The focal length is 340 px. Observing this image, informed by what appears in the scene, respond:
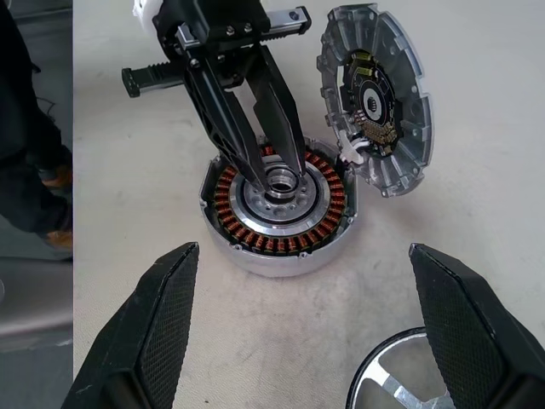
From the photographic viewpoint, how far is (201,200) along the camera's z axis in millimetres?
194

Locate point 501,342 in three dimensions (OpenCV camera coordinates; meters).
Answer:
(0.045, 0.027, 0.064)

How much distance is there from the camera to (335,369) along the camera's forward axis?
168mm

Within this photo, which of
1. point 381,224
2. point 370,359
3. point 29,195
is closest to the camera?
point 370,359

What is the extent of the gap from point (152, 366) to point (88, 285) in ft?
0.491

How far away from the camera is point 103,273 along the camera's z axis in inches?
7.72

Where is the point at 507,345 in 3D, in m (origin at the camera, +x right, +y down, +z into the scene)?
(0.046, 0.027, 0.064)

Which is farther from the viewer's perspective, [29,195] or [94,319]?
[29,195]

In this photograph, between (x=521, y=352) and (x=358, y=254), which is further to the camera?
(x=358, y=254)

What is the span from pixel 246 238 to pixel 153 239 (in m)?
0.066

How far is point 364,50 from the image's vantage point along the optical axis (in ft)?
0.449

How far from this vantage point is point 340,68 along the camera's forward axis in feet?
0.529

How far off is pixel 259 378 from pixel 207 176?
113mm

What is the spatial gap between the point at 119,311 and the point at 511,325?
82mm

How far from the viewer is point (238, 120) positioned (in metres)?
0.168

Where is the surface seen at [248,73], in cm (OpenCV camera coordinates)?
(-1.2, -7.7, 19.7)

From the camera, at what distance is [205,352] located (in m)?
0.174

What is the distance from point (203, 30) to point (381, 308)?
17.0cm

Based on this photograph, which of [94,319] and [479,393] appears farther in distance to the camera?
[94,319]

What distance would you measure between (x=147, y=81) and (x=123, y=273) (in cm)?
11.0

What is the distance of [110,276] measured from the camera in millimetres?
195

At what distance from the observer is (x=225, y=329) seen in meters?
0.180

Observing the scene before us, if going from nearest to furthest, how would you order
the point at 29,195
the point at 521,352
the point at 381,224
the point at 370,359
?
the point at 521,352
the point at 370,359
the point at 381,224
the point at 29,195
